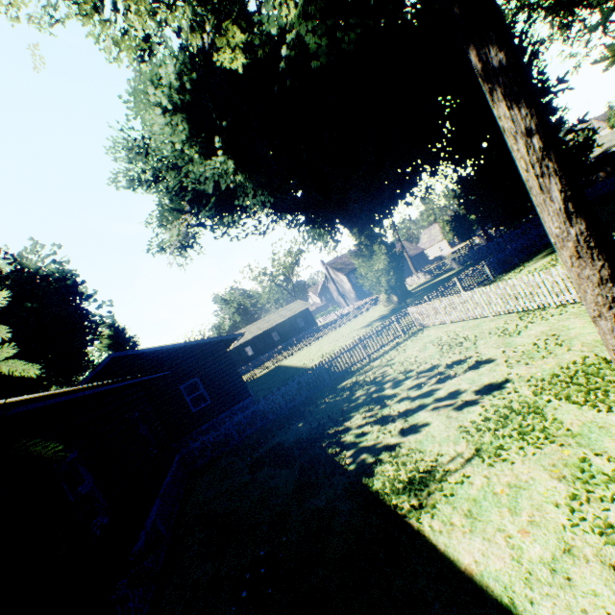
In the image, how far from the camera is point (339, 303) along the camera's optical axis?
2817 inches

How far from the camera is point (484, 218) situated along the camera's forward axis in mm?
28203

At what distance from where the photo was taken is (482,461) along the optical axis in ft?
17.6

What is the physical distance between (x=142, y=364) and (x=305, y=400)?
8892mm

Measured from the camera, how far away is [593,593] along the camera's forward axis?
3.02 meters

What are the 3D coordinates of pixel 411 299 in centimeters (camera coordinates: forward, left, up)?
(3039, -1030, 81)

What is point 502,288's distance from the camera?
1148cm

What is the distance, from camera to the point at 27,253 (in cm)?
1997

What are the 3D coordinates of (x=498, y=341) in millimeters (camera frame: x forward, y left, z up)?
(9922, -6155, -1101)

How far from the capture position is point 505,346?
9297 millimetres

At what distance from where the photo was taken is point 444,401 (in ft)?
26.6

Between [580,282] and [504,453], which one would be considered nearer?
[580,282]

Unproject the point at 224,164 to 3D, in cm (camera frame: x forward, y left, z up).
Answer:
(2092, 566, 971)

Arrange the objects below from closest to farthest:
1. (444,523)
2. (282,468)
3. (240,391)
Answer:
(444,523)
(282,468)
(240,391)

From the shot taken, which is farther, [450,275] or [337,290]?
[337,290]

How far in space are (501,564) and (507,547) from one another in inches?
9.7

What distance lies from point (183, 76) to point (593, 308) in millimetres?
24876

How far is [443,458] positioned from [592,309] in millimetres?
3664

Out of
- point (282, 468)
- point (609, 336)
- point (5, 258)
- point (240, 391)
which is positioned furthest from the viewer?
point (5, 258)

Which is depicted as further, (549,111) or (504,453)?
(549,111)

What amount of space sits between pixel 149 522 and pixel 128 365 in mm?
10422

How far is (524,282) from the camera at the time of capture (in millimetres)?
10664

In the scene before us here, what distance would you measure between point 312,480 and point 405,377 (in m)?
5.21
